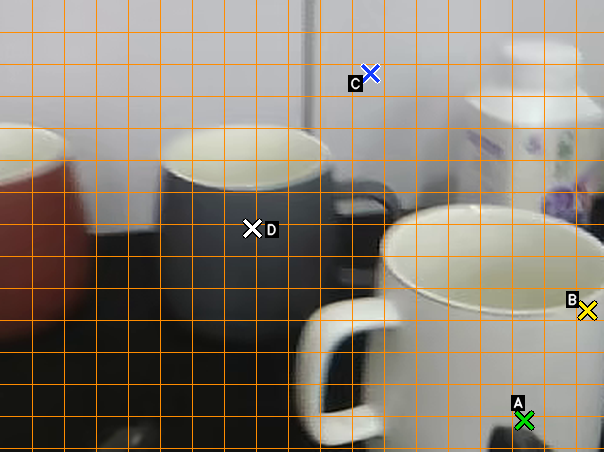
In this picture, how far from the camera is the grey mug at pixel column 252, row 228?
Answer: Approximately 36cm.
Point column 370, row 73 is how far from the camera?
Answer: Close to 50cm.
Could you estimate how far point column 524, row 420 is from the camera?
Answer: It's 27cm away.
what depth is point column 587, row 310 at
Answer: Point column 587, row 310 sits about 27cm away.
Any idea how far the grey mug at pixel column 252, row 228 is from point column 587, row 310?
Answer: Close to 15cm.
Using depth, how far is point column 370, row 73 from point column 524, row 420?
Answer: That's roughly 27cm.
